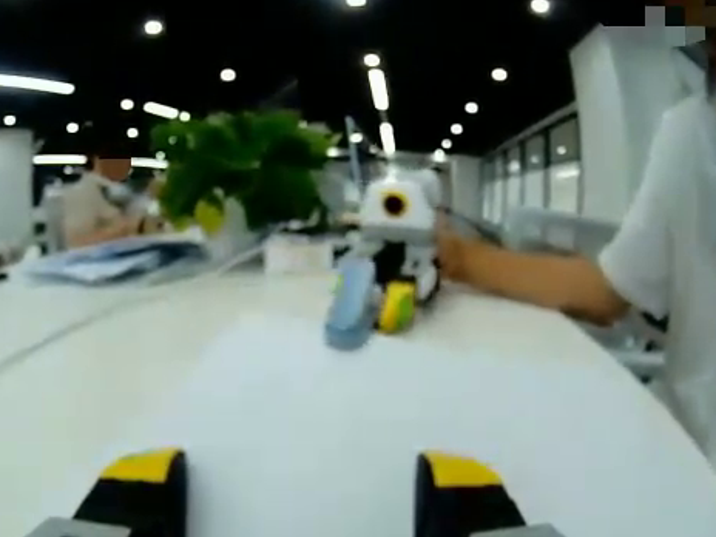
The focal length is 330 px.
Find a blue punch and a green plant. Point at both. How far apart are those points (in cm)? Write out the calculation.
Blue punch: at (352, 309), depth ~ 22.6 cm
Green plant: at (260, 161), depth ~ 42.6 cm
Offset in the image plane ~ 22.7 cm
Depth offset = 42.6 - 22.6 = 20.0 cm
Distance = sqrt(offset in the image plane**2 + depth offset**2) = sqrt(22.7**2 + 20.0**2) = 30.3 cm
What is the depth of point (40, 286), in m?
0.40
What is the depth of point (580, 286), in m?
0.29
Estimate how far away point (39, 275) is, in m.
0.42
